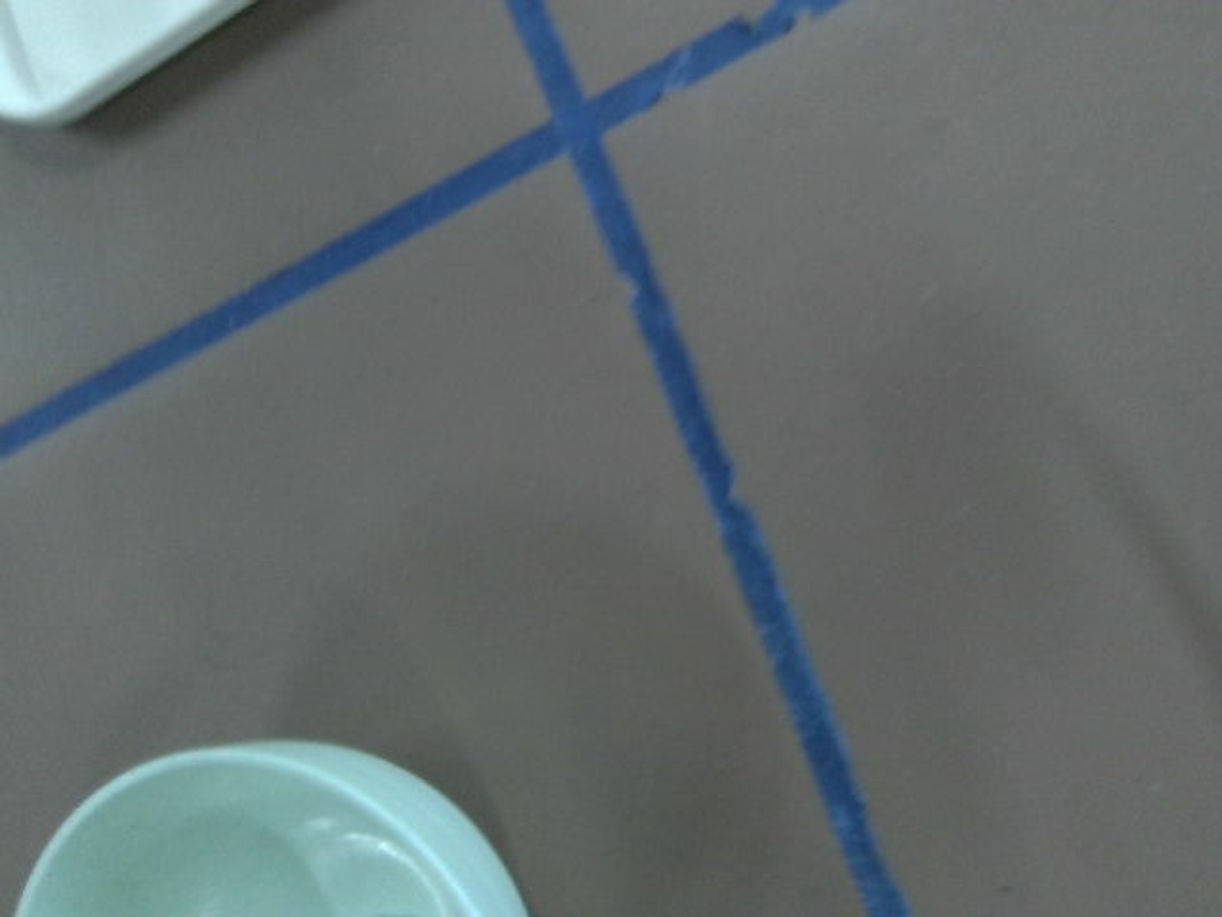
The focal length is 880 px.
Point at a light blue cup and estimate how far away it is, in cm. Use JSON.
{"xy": [277, 830], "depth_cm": 24.3}
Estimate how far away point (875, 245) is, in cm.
21.3
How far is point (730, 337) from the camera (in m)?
0.22
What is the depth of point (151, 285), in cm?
26.6
